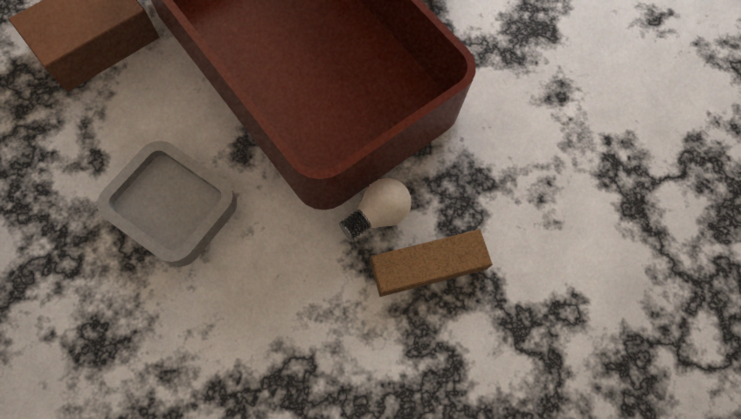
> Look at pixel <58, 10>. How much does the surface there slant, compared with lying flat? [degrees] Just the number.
0
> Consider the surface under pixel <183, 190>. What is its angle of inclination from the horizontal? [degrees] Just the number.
0
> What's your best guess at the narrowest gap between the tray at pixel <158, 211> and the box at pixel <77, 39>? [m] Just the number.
0.088
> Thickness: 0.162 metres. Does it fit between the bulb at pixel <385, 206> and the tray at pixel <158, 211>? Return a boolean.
False
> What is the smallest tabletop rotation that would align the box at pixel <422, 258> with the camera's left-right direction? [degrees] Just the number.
15
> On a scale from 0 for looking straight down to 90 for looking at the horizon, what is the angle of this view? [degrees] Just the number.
19
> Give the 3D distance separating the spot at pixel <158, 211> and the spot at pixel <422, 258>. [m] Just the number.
0.194
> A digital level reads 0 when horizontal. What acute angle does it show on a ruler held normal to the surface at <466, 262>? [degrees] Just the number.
90
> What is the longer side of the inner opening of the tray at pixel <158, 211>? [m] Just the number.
0.065
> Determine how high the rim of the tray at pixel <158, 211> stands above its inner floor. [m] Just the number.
0.009
